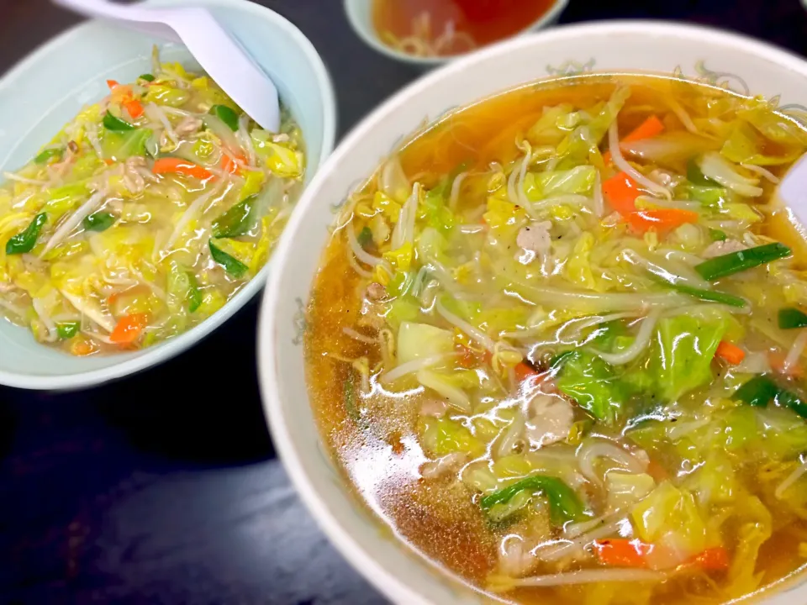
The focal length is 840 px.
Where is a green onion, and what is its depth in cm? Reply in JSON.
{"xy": [549, 489], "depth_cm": 27.8}
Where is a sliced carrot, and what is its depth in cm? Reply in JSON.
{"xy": [660, 219], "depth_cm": 31.3}
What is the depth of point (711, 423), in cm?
28.0
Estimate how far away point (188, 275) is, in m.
0.359
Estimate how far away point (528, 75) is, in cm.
32.8
